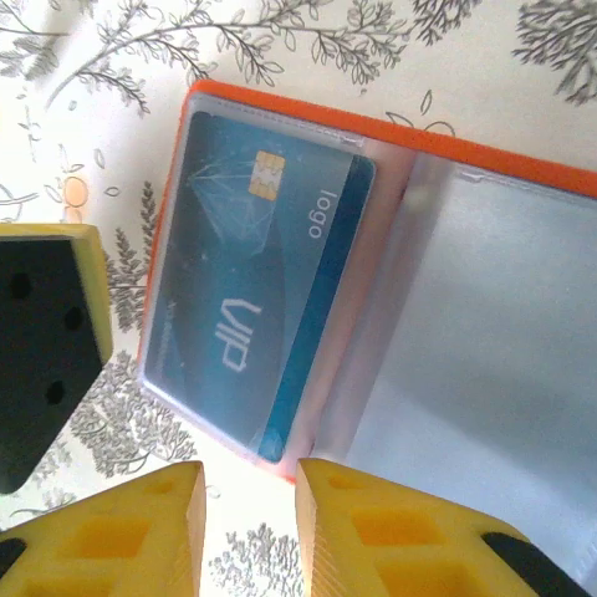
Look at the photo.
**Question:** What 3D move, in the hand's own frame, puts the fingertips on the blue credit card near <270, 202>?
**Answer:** right 0.6 centimetres / up 4.2 centimetres / forward 5.0 centimetres

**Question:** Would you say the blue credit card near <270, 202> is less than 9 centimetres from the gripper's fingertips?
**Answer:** yep

